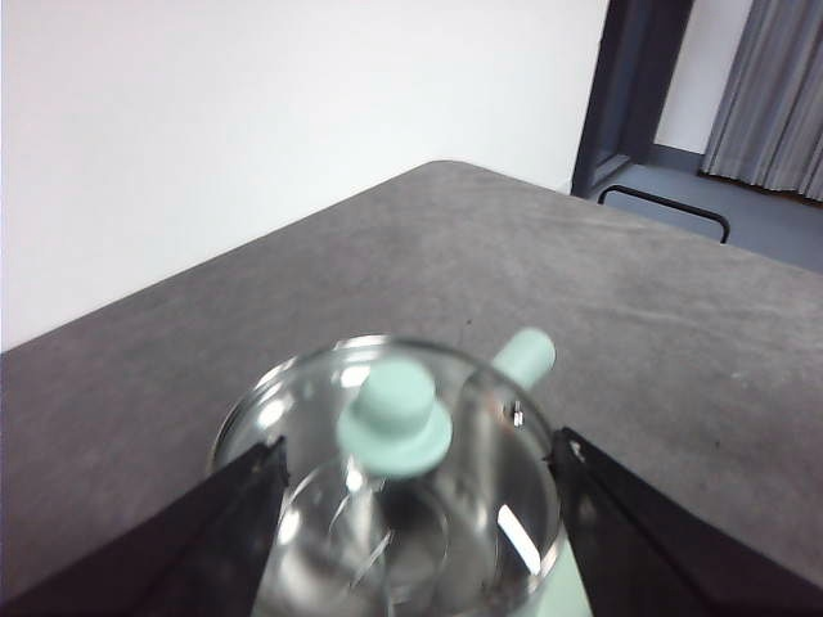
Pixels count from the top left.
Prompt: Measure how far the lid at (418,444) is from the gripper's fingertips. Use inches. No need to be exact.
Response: That's about 5 in.

